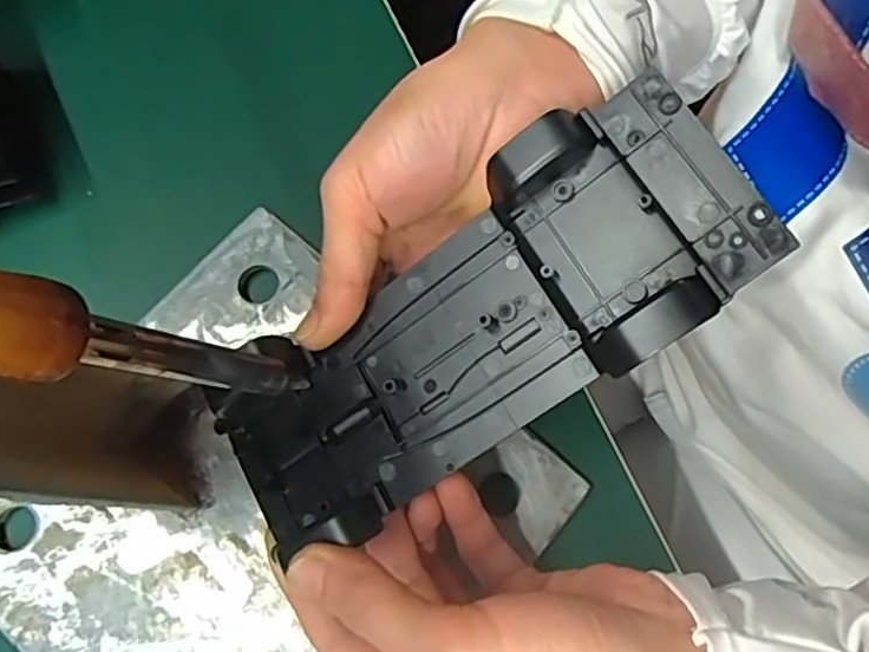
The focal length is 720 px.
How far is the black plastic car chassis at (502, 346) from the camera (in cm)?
23.3
